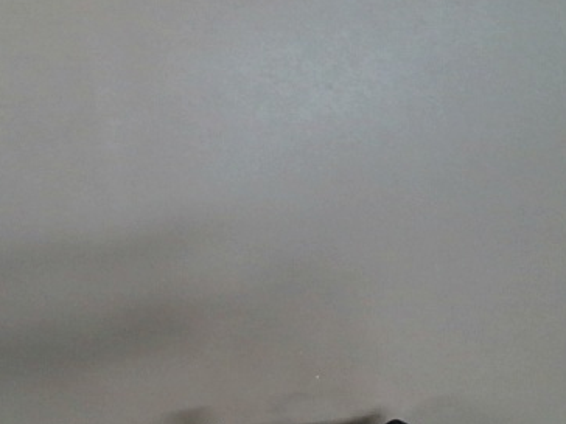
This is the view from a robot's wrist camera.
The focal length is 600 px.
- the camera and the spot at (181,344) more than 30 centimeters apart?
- yes
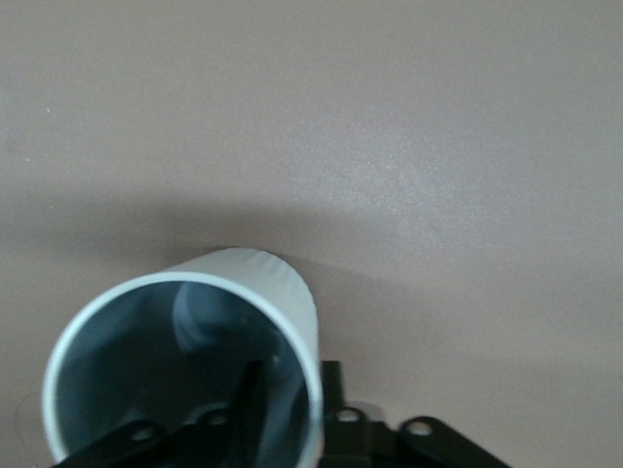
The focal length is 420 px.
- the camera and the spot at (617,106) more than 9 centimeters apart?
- yes
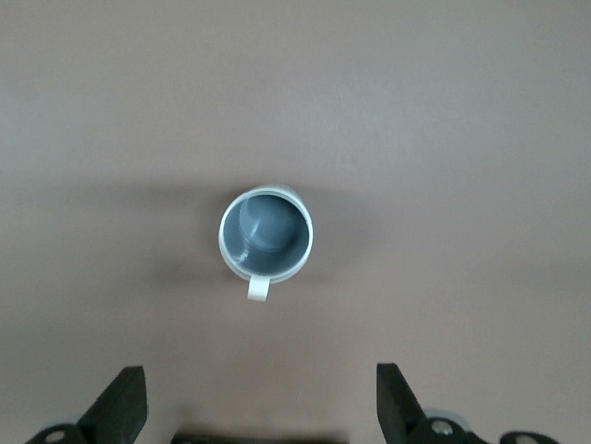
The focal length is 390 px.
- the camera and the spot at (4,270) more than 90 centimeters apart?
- no
